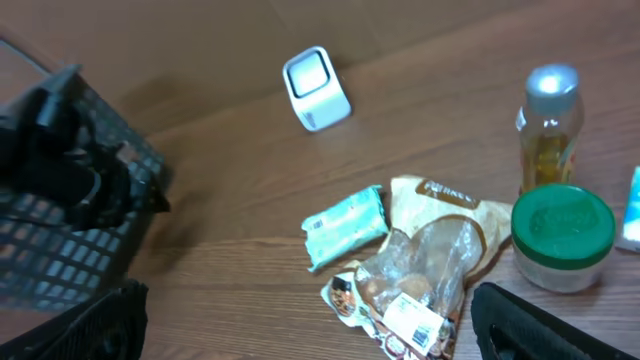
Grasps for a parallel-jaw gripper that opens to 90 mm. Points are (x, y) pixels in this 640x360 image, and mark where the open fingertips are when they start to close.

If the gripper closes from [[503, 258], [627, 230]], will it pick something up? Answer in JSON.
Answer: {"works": true}

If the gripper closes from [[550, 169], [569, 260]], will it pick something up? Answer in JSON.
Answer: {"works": false, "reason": "finger_hits_object"}

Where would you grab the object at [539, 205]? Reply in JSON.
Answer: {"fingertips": [[499, 228], [629, 249]]}

